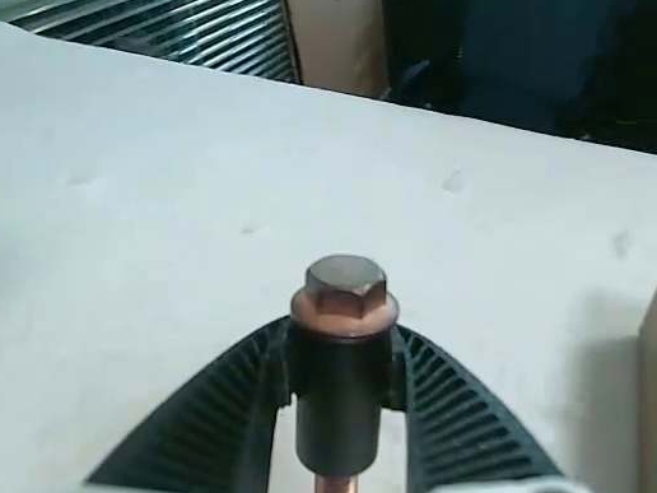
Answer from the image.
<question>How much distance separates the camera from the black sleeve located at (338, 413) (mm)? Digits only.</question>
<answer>123</answer>
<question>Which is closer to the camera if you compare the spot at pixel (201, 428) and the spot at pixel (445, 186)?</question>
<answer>spot at pixel (201, 428)</answer>
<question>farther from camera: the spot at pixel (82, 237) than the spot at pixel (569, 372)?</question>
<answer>Yep</answer>
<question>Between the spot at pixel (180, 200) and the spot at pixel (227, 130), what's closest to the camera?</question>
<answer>spot at pixel (180, 200)</answer>
